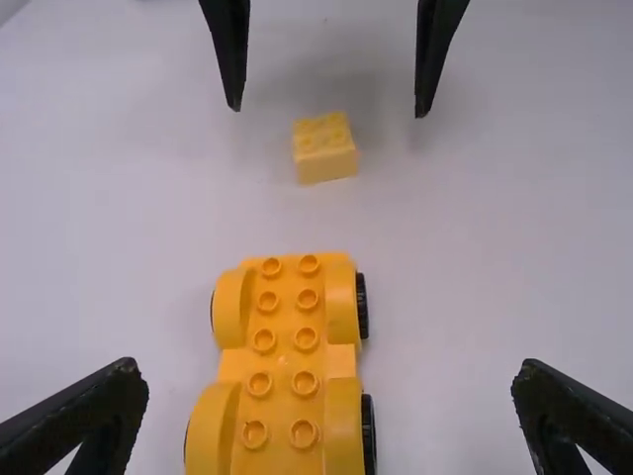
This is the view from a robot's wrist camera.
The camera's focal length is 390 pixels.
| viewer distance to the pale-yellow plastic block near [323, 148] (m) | 0.204 |
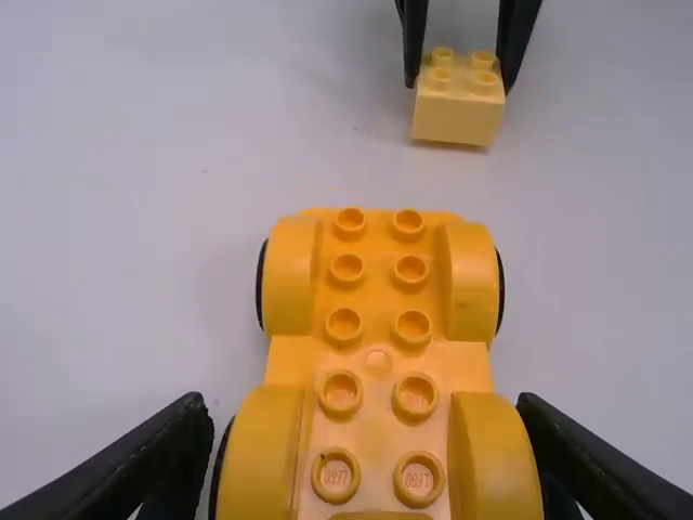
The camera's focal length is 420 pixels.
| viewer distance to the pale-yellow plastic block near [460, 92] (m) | 0.155 |
